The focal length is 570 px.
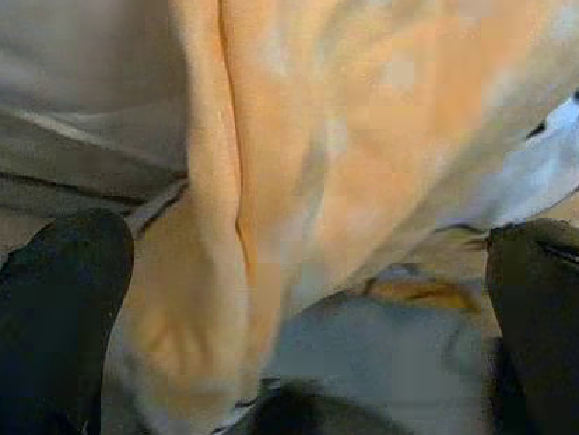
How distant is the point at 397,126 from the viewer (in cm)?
18.2

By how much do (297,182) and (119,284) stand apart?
0.075m

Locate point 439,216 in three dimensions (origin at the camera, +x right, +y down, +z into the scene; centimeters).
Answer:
(5.7, 0.0, 21.7)

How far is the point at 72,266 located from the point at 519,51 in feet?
0.520

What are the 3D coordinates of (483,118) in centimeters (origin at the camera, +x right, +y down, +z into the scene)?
(6.2, -3.2, 18.5)

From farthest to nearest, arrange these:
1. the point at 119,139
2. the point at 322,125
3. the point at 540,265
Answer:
the point at 119,139 > the point at 322,125 > the point at 540,265

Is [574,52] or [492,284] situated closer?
[492,284]

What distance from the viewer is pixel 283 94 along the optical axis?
149mm

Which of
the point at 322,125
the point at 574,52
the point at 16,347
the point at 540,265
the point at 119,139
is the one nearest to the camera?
the point at 16,347

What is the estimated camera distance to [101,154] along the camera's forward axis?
0.302 metres

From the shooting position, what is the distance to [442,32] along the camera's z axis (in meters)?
0.181

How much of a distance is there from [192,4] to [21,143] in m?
0.191

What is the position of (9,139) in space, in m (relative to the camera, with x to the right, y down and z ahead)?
(-0.146, -0.041, 0.288)

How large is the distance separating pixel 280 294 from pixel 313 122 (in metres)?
0.054

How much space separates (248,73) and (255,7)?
1.6 cm

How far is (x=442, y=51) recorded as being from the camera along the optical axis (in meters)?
0.182

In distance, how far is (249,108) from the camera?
0.148 metres

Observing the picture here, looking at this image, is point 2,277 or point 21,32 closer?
point 2,277

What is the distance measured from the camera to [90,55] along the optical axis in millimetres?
187

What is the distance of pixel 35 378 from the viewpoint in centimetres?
6.3

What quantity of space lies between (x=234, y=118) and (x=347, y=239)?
0.060m

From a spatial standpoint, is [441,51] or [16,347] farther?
[441,51]

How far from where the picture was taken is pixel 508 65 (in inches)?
7.18
